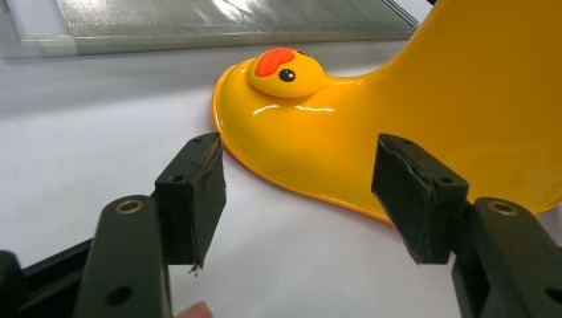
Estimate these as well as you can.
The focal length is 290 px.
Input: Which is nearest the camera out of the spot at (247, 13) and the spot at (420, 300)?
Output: The spot at (420, 300).
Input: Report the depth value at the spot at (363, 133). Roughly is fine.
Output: 17 centimetres.
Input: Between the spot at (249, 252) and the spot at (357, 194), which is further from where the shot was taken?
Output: The spot at (357, 194).
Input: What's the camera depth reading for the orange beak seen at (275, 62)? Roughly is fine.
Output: 16 centimetres.
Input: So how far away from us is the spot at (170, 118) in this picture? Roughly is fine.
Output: 17 centimetres.
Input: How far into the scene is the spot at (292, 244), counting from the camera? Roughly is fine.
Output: 15 centimetres.
